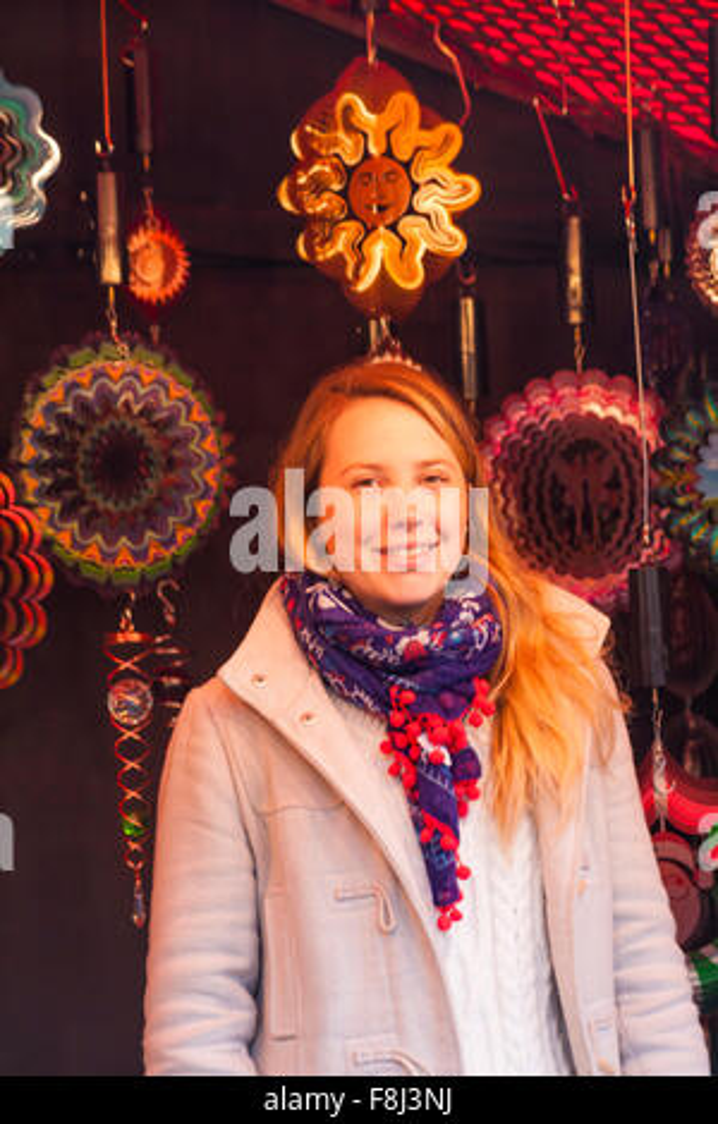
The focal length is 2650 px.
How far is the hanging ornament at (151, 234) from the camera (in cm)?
282.1
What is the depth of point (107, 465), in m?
2.816
